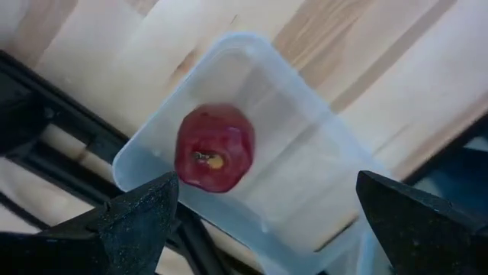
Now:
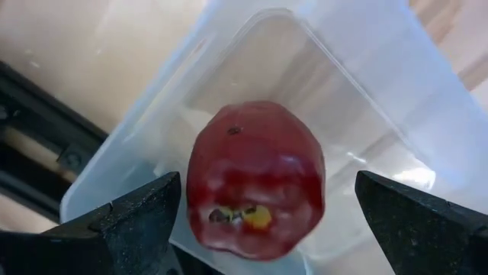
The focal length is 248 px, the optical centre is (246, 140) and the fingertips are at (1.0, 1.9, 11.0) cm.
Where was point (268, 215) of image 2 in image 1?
[221, 161]
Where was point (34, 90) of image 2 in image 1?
[67, 99]
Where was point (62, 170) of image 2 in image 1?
[81, 157]
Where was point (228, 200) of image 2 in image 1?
[200, 149]
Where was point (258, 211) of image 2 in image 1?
[216, 158]
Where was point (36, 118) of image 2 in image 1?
[72, 118]
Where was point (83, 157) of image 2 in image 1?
[105, 144]
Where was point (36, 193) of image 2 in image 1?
[64, 174]
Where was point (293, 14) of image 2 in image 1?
[244, 53]
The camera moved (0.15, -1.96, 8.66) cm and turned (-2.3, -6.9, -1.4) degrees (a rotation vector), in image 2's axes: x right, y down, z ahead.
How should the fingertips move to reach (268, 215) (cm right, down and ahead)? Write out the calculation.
In image 1: (221, 161)
Lens distortion: small
With the camera's turn undone = (221, 161) rotated by (2.3, 6.9, 1.4) degrees = (251, 151)
Disparity in y = 151 - 215 = -64 px
Pixels from centre = 151 - 140 = 11 px
Depth = (focal length * move down - pixels from centre * move ahead) / disparity = (248 * (-1.96) - 11 * 8.66) / (-64) = (-486.08 - 95.26) / (-64) = -581.34 / (-64) = 9.1 cm
Right of the camera = (x - centre x) * depth / focal length = (268 - 246) * 9.1 / 248 = 0.8 cm
Down from the camera = (y - centre y) * depth / focal length = (215 - 140) * 9.1 / 248 = 2.8 cm
From the fingertips = (right, down, depth) - fingertips = (0.8, 2.8, 9.1) - (1.0, 1.9, 11.0) = (-0.2, 0.9, -1.9) cm
Between the fingers? yes
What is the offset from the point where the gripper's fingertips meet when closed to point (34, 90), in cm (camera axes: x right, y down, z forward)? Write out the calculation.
In image 1: (67, 99)
Lens distortion: small
With the camera's turn undone = (67, 99) rotated by (2.3, 6.9, 1.4) degrees = (109, 88)
Disparity in x = 109 - 34 = 75 px
Pixels from centre = 109 - 246 = -137 px
Depth = (focal length * move right - pixels from centre * move ahead) / disparity = (248 * 0.15 - (-137) * 8.66) / 75 = (37.2 - (-1186.42)) / 75 = 1223.62 / 75 = 16.3 cm
Right of the camera ≈ -14.1 cm
Down from the camera ≈ -3.3 cm
From the fingertips = (right, down, depth) - fingertips = (-14.1, -3.3, 16.3) - (1.0, 1.9, 11.0) = (-15.1, -5.2, 5.3) cm
Between the fingers? no
